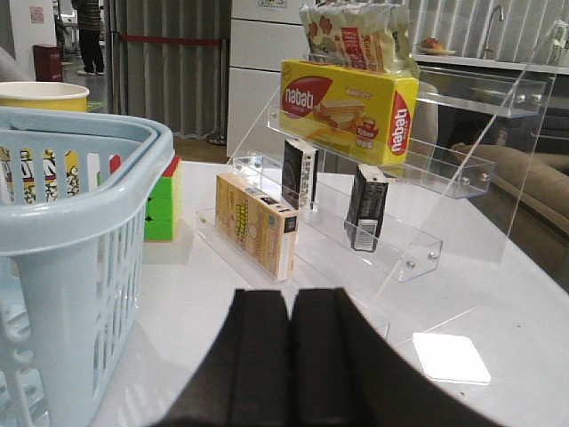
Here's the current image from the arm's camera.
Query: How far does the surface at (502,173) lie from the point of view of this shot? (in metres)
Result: About 0.420 metres.
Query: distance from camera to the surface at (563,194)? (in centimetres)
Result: 112.2 centimetres from the camera.
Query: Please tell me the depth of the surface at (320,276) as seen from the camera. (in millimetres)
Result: The surface at (320,276) sits about 527 millimetres away.
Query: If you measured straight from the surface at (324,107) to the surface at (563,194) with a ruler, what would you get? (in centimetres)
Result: Estimated: 90.2 centimetres.
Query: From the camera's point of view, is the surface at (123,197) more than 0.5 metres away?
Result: no
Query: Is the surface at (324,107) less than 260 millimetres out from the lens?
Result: no
